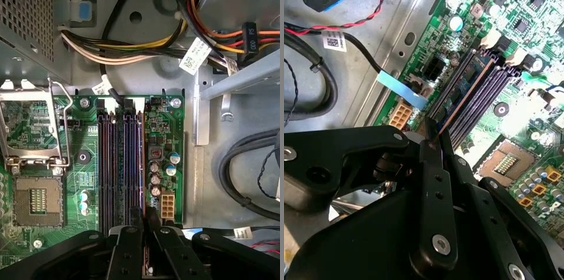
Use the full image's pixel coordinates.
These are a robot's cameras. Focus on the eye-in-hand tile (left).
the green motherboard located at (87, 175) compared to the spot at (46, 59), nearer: the spot at (46, 59)
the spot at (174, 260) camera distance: 3.2 in
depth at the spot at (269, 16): 6.1 in
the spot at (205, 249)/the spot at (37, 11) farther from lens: the spot at (37, 11)
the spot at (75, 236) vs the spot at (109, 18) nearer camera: the spot at (75, 236)
